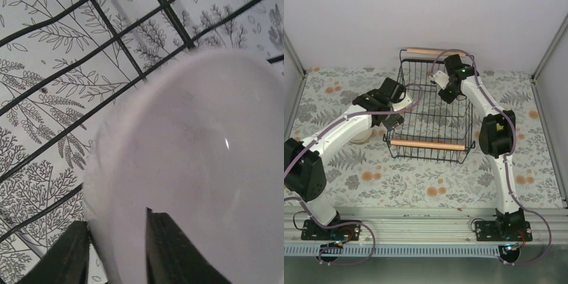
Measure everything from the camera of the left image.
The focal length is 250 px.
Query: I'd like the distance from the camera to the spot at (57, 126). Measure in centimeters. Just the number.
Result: 15.6
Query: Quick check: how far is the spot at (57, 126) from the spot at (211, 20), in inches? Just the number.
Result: 5.2
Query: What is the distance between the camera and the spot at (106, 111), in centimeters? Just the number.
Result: 16.6
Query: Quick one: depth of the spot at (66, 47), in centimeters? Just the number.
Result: 15.6
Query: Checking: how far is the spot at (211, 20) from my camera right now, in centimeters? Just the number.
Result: 18.7
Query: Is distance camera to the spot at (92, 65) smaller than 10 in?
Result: yes
